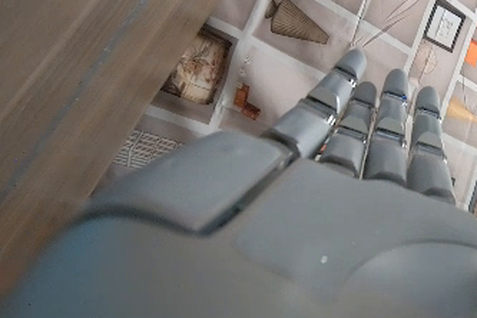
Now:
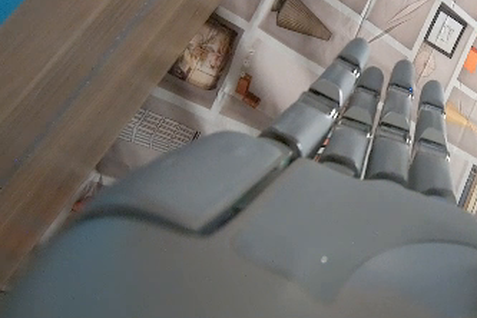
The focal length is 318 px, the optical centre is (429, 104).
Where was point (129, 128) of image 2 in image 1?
[124, 151]
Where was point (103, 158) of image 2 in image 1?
[97, 186]
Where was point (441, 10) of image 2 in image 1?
[438, 4]
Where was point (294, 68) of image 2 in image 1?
[292, 74]
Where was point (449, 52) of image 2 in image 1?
[449, 46]
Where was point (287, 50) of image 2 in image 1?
[283, 57]
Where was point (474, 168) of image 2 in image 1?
out of view
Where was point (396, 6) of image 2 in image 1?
[392, 3]
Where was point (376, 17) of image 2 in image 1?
[373, 16]
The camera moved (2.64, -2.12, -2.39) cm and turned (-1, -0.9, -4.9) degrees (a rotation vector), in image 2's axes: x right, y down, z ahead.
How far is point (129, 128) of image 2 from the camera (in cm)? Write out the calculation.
In image 1: (124, 151)
Lens distortion: small
Corrected for the turn = (124, 151) rotated by (1, 0.9, 4.9) degrees = (131, 119)
Shift in y = 119 - 128 = -9 px, too small to triangulate
Depth ≈ 62.1 cm
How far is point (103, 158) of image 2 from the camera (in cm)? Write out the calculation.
In image 1: (97, 186)
Lens distortion: small, but non-square pixels can throw off triangulation
Depth ≈ 60.8 cm
